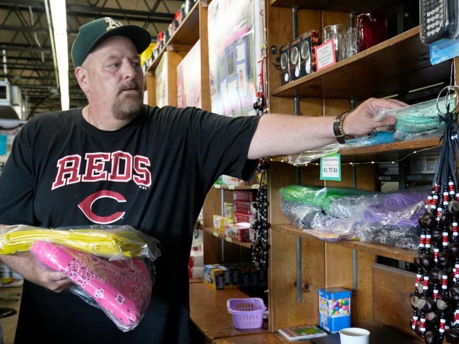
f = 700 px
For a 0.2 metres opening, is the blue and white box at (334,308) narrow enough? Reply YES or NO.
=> YES
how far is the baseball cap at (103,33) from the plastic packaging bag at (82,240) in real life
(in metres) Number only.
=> 0.62
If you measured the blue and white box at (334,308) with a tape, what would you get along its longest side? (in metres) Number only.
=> 0.13
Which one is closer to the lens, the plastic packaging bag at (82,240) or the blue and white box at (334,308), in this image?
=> plastic packaging bag
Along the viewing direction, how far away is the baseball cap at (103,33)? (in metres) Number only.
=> 1.84
